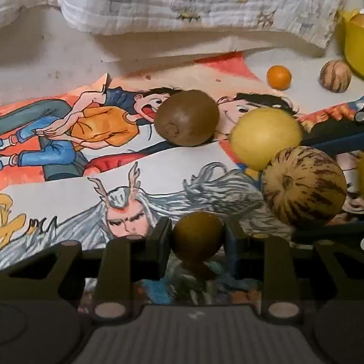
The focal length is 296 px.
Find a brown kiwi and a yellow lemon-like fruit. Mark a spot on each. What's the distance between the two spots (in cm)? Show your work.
Brown kiwi: pixel (187, 123), depth ~ 25.7 cm
Yellow lemon-like fruit: pixel (265, 137), depth ~ 23.3 cm
Gap in the image plane ~ 6.5 cm
Depth gap = 25.7 - 23.3 = 2.4 cm
Total distance = sqrt(gap in the image plane**2 + depth gap**2) = sqrt(6.5**2 + 2.4**2) = 6.9 cm
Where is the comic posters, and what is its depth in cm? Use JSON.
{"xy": [54, 163], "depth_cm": 24.5}
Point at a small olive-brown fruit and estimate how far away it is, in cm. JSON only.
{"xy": [197, 235], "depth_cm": 14.3}
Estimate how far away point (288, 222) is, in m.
0.164
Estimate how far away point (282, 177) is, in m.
0.165
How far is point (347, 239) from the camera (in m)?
0.137
